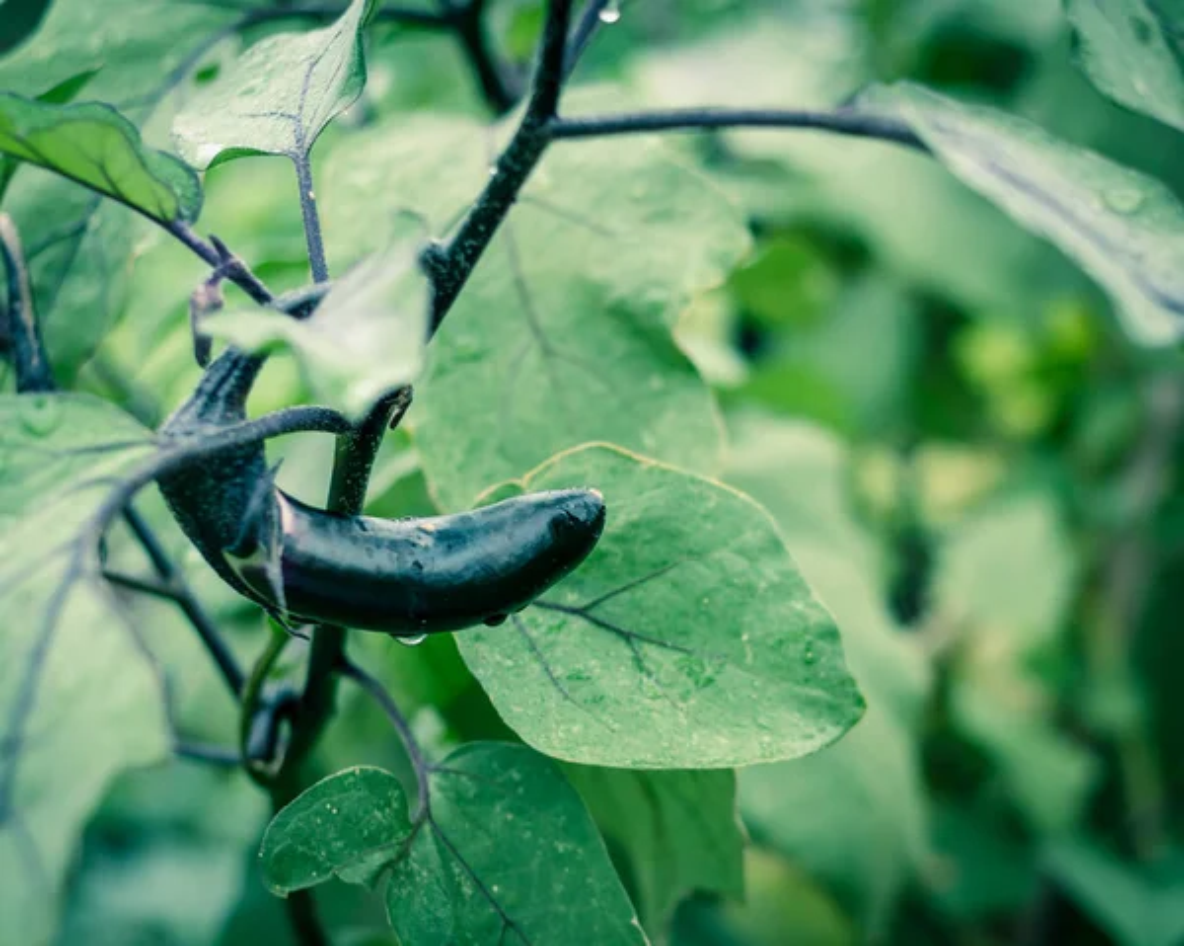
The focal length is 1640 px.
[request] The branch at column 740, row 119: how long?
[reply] 114 mm
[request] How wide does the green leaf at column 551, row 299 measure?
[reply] 125 mm
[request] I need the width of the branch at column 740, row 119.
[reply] 5 mm
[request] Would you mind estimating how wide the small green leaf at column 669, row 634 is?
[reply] 80 mm
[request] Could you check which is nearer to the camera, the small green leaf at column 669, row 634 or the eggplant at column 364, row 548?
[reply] the eggplant
